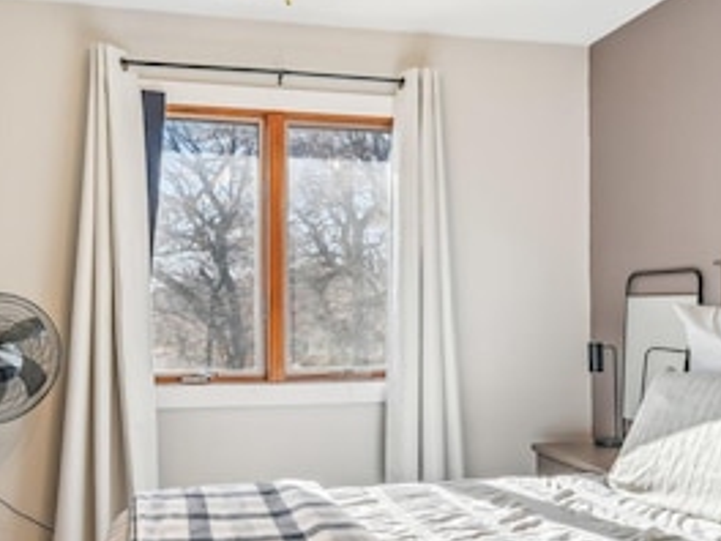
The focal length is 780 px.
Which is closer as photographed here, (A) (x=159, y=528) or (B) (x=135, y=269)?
(A) (x=159, y=528)

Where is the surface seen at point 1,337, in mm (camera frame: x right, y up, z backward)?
(-1217, -230, -2608)

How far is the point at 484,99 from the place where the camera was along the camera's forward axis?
3.58 m

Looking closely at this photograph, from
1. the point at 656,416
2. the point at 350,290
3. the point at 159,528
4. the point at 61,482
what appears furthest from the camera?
the point at 350,290

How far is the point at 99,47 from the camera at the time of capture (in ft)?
10.1

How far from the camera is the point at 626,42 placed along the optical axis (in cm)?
345

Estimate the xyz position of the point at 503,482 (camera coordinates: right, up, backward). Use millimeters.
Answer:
(458, -686, -2506)

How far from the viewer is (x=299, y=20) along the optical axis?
334 centimetres

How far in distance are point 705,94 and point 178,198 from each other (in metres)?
2.10

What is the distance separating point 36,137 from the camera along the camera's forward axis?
10.1ft

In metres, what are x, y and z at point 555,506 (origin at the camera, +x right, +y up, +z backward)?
(0.54, -0.66, -2.18)

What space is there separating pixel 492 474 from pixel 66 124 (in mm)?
2327

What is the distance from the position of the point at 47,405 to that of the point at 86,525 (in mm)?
490

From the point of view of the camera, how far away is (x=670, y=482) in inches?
83.3

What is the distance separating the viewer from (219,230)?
11.0ft

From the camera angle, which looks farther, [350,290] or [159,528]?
[350,290]

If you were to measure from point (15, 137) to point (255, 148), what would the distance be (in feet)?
3.16

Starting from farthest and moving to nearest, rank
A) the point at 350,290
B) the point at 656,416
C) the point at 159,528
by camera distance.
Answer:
the point at 350,290, the point at 656,416, the point at 159,528

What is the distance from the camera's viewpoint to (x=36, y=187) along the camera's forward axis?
306 cm

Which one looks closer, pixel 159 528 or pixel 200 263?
pixel 159 528

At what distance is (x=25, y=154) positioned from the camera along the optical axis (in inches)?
120

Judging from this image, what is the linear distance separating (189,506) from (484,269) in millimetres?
1911

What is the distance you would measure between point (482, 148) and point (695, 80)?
2.99 feet
